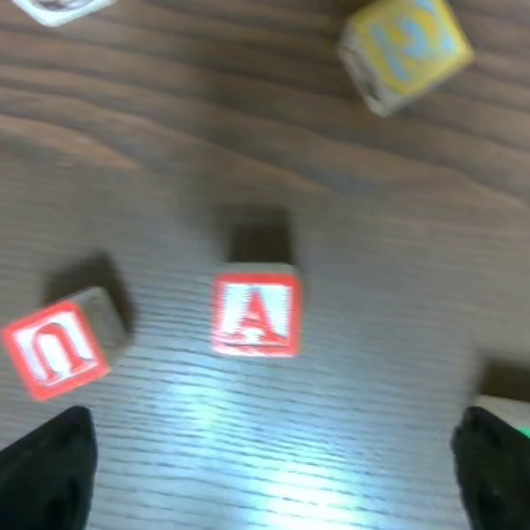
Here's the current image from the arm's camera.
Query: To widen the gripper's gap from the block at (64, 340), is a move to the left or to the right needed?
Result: right
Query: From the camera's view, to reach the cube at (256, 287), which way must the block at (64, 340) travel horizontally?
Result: right
